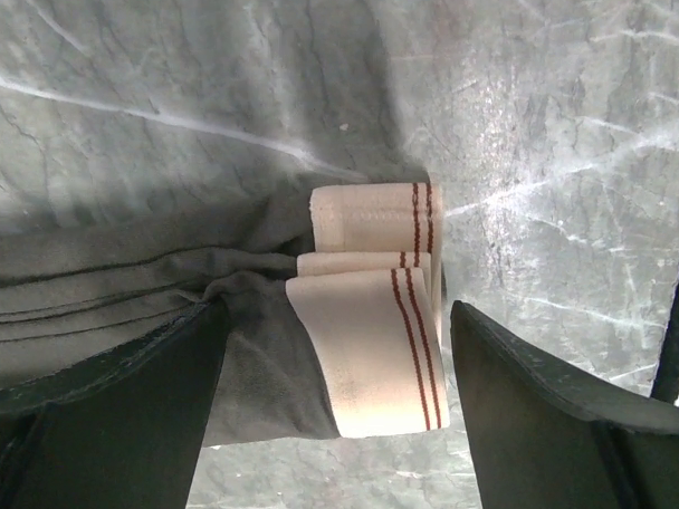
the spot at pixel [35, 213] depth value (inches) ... 5
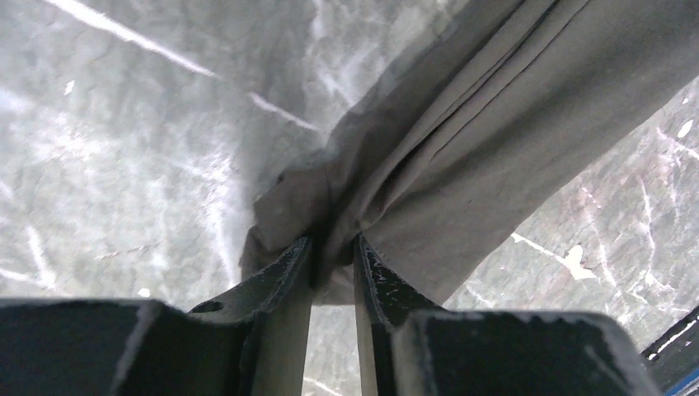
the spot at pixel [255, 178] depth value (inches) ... 6
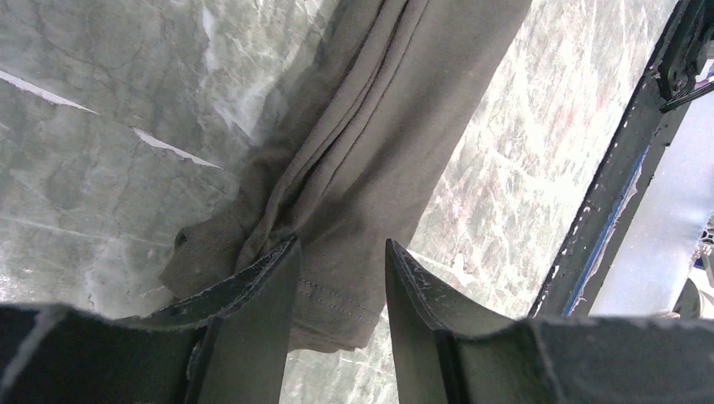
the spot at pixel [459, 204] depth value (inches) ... 8
